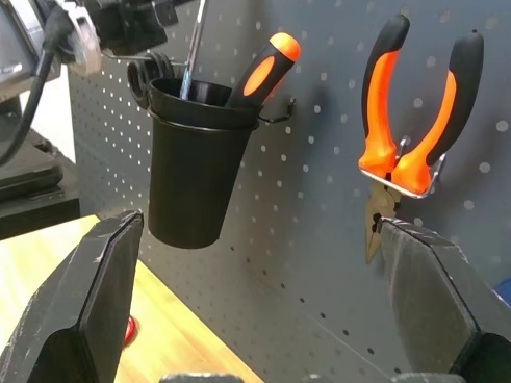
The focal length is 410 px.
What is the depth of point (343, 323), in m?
0.35
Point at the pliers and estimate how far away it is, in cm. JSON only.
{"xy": [399, 175], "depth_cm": 23.8}
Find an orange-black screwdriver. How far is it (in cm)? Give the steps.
Location: (277, 57)
Endpoints: (240, 107), (292, 37)
Size in the image = √((292 - 240)² + (107 - 37)²) = 87 px
Real size ≈ 5.5 cm
Depth = focal length × real size / size in the image = 410 × 5.5 / 87 = 25.9 cm
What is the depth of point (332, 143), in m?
0.31
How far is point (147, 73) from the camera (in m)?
0.41
